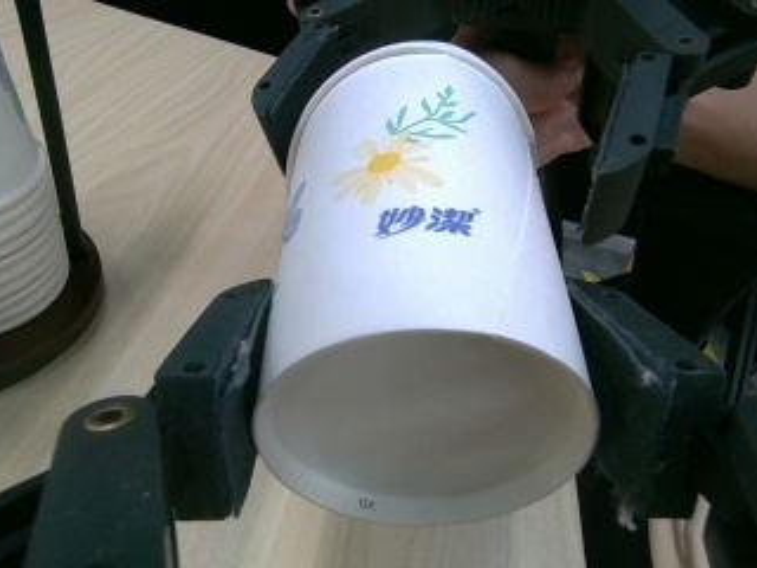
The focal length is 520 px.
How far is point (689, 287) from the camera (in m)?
0.401
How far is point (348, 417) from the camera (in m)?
0.071
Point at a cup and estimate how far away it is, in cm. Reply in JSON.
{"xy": [426, 420], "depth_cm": 7.1}
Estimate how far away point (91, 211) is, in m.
0.259
